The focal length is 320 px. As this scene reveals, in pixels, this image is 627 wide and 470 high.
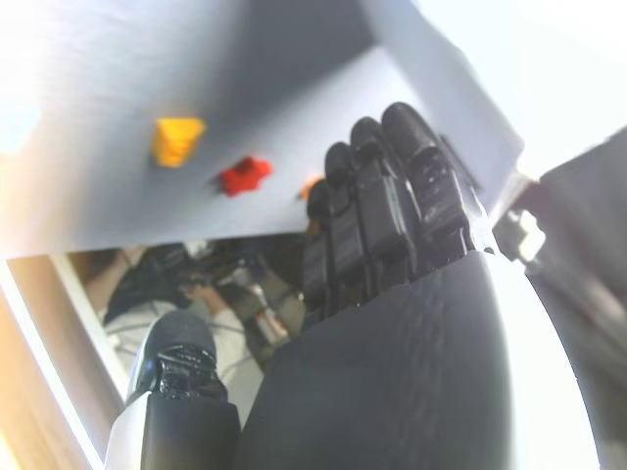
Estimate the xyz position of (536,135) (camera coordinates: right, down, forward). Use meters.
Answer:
(0.068, -0.039, 0.108)

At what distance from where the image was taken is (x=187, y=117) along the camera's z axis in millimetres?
245

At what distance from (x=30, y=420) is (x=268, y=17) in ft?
1.716

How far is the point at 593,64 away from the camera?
0.327 feet

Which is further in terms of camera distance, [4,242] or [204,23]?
[4,242]

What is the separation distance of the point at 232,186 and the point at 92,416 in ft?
1.247

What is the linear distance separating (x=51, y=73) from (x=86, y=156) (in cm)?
7.4

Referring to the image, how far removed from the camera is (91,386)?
458 millimetres

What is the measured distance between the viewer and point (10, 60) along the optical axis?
0.144m

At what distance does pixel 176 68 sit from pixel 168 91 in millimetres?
20

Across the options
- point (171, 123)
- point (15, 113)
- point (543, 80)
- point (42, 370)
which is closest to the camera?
point (543, 80)

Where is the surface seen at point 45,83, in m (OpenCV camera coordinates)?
(-0.152, -0.087, 0.164)

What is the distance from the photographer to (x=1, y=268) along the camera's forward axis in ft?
1.460

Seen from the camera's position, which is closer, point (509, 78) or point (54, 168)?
point (509, 78)

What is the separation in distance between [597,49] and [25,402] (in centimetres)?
61.0

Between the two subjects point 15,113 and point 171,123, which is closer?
point 15,113

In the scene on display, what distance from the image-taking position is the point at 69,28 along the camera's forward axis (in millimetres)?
147

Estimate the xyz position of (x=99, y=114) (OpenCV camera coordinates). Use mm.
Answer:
(-148, -85, 199)

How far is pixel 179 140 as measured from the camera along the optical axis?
23.9 centimetres

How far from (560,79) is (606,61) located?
0.014 metres

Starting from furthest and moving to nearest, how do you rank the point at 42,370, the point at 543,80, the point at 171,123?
the point at 42,370
the point at 171,123
the point at 543,80

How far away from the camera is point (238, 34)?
20.3cm

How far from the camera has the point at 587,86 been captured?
0.102 m
